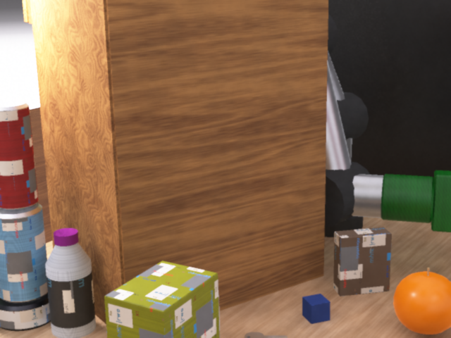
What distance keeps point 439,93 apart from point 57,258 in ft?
2.800

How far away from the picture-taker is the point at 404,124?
1.487m

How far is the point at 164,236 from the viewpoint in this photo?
3.003 ft

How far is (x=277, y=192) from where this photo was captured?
1.007 metres

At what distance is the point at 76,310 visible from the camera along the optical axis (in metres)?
0.919

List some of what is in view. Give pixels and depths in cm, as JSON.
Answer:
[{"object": "bottle", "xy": [70, 286], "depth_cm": 90.9}, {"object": "can", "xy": [22, 255], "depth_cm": 92.9}]

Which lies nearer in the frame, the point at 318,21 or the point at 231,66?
the point at 231,66

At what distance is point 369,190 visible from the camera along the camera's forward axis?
109.6cm

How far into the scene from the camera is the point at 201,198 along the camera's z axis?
93.6 cm

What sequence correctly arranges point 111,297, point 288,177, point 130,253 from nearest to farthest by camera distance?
point 111,297, point 130,253, point 288,177

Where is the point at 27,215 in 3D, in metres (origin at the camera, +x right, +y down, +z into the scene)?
(-0.249, 0.058, 0.921)

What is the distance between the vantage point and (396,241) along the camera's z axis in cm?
122.2

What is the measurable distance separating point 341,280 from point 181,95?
1.154ft

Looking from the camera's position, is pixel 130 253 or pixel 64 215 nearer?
pixel 130 253

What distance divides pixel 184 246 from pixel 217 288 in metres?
0.191

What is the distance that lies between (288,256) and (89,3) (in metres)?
0.450

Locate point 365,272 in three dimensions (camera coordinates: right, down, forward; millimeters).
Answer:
(195, 145, 1025)

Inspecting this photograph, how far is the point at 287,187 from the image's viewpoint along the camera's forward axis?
101.5 cm
